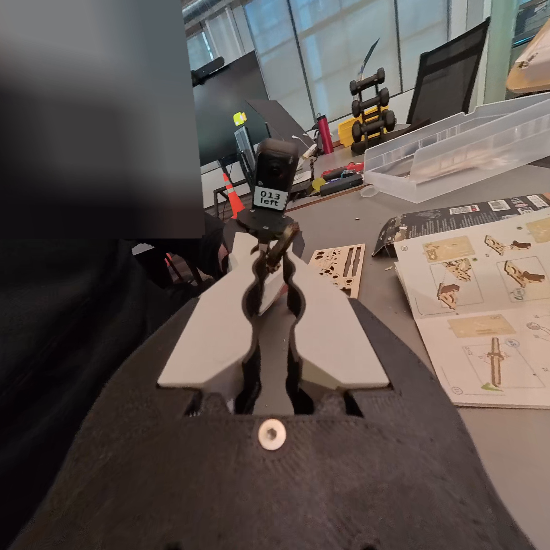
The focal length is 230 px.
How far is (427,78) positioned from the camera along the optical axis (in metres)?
1.391

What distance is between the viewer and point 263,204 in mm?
292

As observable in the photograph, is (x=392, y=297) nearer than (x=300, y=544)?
No

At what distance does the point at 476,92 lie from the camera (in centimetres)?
372.0

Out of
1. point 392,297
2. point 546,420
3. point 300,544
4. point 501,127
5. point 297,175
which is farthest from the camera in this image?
point 297,175

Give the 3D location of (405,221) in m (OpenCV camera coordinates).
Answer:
(0.204, -0.084, 0.361)

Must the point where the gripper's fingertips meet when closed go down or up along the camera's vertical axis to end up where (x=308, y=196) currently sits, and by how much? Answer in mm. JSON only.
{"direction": "up", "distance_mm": 248}

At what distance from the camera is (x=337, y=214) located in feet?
1.857

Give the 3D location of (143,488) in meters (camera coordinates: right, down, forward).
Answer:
(-0.024, 0.039, 0.042)

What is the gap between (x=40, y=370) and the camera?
174 mm

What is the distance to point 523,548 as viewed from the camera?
0.039 meters

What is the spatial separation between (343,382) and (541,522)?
15.6 centimetres

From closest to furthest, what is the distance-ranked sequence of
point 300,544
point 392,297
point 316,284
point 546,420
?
point 300,544
point 316,284
point 546,420
point 392,297

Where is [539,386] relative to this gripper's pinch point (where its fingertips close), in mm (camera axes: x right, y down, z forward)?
(181, 91, 6)

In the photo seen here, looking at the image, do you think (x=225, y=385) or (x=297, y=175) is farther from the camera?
(x=297, y=175)

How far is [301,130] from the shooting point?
116.0 cm

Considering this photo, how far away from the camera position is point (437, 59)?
131.0cm

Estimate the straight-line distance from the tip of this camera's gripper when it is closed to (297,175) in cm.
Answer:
118.2

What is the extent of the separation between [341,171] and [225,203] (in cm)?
422.1

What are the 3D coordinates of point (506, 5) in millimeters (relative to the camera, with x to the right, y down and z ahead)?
(3167, -3689, 3160)

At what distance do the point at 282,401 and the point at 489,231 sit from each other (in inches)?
10.39

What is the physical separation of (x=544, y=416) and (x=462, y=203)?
36.9cm

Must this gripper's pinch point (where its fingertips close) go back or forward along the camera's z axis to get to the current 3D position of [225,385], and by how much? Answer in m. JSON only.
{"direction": "back", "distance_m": 0.086}

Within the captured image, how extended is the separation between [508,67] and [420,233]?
17.702 feet

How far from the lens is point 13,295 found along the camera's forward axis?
171 mm

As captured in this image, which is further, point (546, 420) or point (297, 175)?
point (297, 175)

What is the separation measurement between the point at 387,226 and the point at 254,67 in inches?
145.76
